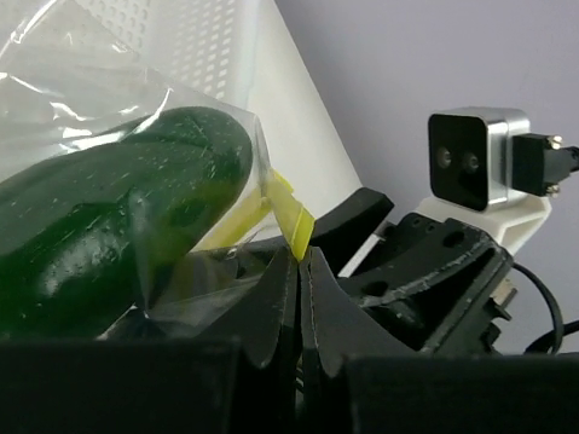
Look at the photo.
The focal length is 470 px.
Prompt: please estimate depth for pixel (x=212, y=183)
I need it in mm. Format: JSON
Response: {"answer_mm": 164}

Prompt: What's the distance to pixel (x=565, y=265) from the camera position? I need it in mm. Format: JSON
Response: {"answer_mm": 563}

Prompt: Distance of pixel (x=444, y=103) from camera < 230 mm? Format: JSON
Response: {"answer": false}

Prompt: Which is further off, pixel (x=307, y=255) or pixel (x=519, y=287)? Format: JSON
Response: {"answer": "pixel (x=519, y=287)"}

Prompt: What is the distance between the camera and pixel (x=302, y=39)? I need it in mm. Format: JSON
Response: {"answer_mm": 621}

